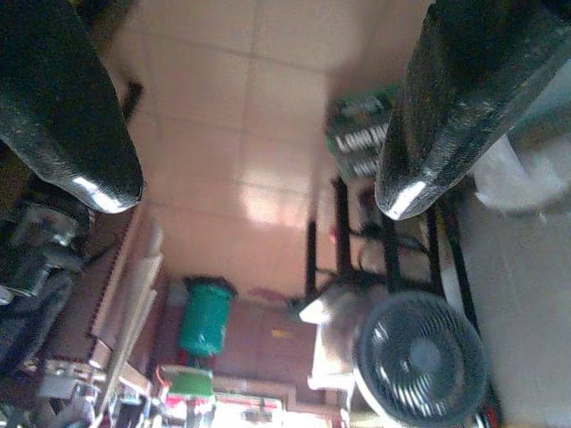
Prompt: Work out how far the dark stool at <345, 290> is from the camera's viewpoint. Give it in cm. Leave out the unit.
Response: 110.6

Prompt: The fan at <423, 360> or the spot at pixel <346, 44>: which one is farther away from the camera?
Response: spot at pixel <346, 44>

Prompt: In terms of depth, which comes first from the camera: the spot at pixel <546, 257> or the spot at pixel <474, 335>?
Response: spot at pixel <474, 335>

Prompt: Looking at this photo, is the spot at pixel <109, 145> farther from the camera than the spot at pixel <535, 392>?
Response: No

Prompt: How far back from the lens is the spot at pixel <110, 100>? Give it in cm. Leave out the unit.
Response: 8.5

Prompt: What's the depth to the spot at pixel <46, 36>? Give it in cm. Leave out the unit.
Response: 6.6

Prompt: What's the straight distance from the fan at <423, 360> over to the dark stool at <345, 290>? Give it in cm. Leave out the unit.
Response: 42.3

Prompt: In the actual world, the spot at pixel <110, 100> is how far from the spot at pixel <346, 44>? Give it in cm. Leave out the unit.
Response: 91.2

